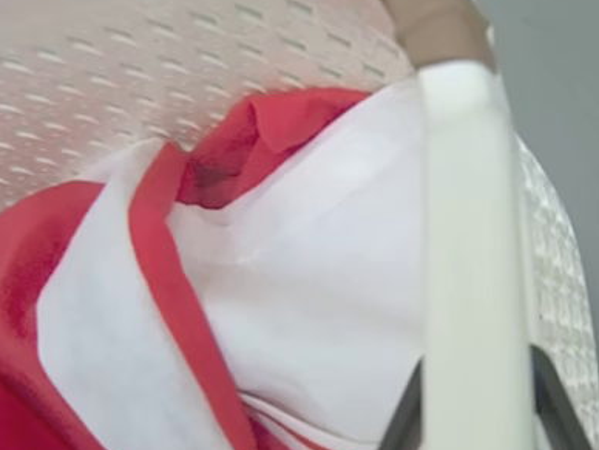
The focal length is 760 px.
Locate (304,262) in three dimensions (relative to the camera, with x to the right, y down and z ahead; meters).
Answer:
(0.002, 0.009, 0.191)

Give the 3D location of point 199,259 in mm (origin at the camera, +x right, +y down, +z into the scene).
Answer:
(-25, 9, 205)

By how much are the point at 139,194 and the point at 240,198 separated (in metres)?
0.025

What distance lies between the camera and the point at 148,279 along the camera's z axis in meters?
0.196

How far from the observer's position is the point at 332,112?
192mm

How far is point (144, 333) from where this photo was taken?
0.194m

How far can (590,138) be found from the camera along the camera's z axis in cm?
21.0

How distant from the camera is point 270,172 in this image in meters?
0.203

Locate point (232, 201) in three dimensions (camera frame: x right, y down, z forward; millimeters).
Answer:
(-17, -6, 209)

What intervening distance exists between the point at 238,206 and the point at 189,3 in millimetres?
53

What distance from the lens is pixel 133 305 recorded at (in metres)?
0.195

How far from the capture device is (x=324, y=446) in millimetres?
184

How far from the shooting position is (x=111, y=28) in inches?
7.18

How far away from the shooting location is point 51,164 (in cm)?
24.9
